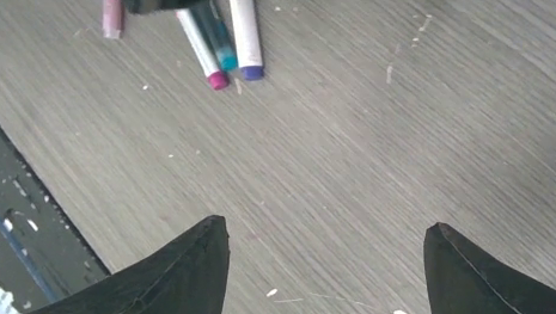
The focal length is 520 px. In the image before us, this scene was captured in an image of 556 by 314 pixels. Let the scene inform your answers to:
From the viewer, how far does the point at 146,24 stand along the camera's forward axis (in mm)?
350

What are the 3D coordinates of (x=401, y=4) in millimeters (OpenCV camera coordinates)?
(61, -76, 253)

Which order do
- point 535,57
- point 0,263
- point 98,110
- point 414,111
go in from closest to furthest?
point 535,57
point 414,111
point 98,110
point 0,263

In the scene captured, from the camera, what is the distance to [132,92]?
36.1cm

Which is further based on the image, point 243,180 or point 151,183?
point 151,183

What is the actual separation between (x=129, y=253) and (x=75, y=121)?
106 millimetres

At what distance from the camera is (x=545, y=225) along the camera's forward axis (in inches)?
8.68

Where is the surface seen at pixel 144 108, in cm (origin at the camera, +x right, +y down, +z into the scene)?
(-8.7, -3.2, 35.6)

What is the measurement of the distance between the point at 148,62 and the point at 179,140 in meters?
0.056

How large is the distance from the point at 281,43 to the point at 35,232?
270 millimetres

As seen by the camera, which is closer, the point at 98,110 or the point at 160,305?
the point at 160,305

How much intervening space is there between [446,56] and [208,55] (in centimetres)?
14.0

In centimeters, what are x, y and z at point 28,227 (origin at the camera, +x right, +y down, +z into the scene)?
(-19.9, 5.7, 43.8)

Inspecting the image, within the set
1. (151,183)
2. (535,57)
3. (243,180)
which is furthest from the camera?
(151,183)

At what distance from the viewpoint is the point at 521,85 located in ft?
0.732

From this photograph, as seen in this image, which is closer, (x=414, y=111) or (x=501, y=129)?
(x=501, y=129)

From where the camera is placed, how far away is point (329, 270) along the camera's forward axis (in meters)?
0.285

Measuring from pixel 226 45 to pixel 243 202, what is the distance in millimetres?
93

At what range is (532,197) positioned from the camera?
223mm

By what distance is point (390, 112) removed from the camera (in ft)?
0.850

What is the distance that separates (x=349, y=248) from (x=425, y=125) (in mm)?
78

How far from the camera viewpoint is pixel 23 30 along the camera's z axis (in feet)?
1.386

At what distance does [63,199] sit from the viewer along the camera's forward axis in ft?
1.346
